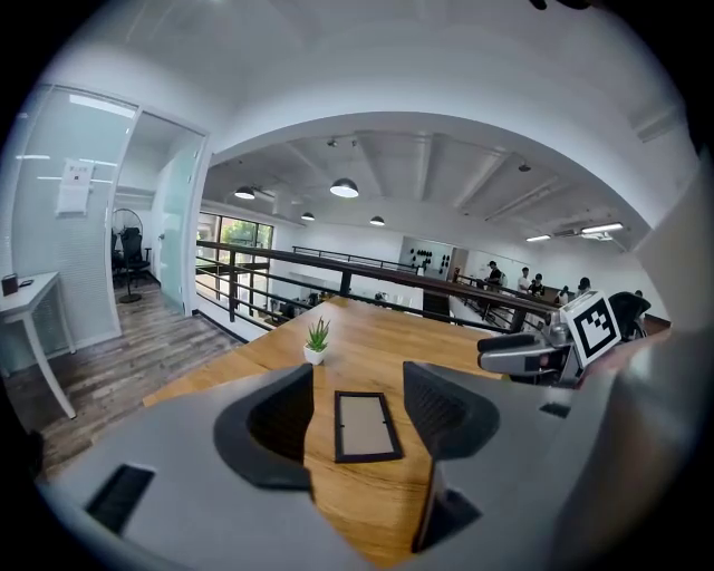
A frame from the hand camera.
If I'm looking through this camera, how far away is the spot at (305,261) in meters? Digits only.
1.25
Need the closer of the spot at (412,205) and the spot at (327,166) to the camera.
spot at (327,166)
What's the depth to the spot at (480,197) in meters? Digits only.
3.91
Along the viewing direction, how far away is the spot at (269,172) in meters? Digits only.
4.08
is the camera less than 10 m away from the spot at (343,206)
Yes
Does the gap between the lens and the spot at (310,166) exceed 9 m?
No
